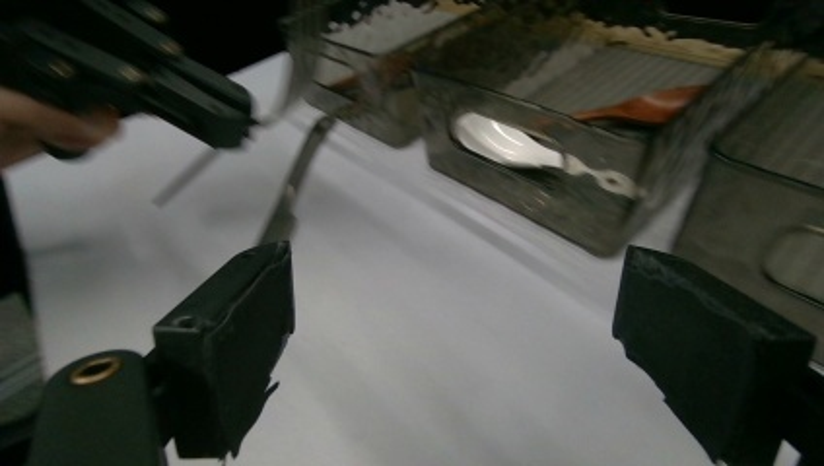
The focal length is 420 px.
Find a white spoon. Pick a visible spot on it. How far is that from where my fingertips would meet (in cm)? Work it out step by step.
Where the fingertips would meet: pixel (445, 257), depth ~ 11.2 cm
White spoon: pixel (492, 140), depth ~ 24.0 cm
Forward = object depth - fingertip depth = 24.0 - 11.2 = 12.8 cm
Right of the fingertips ~ 3.7 cm
Down from the fingertips ~ -5.9 cm
Straight-line distance = sqrt(forward**2 + right**2 + down**2) = sqrt(12.8**2 + 3.7**2 + (-5.9)**2) = 14.6 cm
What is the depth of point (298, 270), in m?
0.259
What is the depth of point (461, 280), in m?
0.232
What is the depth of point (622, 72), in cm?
36.4
